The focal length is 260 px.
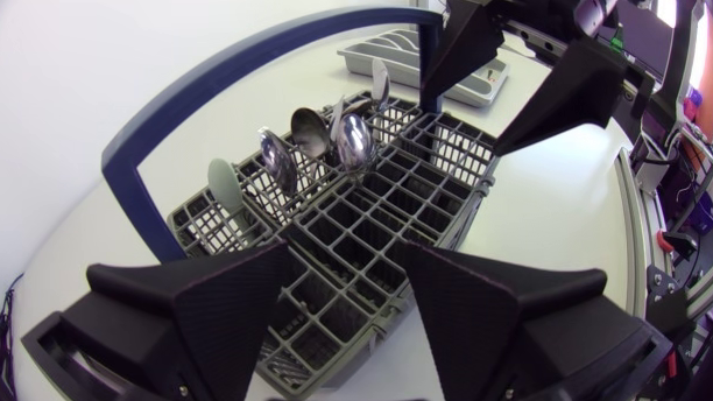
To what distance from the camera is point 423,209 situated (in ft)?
0.487

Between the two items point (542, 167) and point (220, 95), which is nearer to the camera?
point (542, 167)

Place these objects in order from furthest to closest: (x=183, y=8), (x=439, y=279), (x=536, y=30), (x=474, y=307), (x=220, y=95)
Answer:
1. (x=220, y=95)
2. (x=183, y=8)
3. (x=536, y=30)
4. (x=439, y=279)
5. (x=474, y=307)

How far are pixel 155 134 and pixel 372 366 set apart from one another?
216 millimetres

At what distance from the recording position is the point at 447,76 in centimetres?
14.7

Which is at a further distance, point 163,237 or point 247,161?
point 247,161

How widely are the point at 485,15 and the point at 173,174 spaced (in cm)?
47.1

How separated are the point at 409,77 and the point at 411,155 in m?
0.378

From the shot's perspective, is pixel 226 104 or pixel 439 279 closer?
pixel 439 279

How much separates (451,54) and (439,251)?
0.122 metres

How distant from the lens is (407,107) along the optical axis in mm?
220

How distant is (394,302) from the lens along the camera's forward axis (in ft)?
0.365

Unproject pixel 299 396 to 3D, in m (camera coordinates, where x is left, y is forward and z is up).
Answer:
(0.022, 0.085, -0.081)

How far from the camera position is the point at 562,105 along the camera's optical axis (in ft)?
0.294

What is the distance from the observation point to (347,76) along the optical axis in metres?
0.558

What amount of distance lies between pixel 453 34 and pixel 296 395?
0.676ft

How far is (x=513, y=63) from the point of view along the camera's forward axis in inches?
24.68

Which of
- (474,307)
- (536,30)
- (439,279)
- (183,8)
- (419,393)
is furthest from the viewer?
(183,8)

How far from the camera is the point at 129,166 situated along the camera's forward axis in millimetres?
57

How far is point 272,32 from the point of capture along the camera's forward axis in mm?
76

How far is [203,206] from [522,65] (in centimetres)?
87.7

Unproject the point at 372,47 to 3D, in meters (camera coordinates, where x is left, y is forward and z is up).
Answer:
(-0.041, 0.558, 0.367)

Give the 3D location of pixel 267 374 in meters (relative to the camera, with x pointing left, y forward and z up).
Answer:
(0.036, 0.089, -0.074)
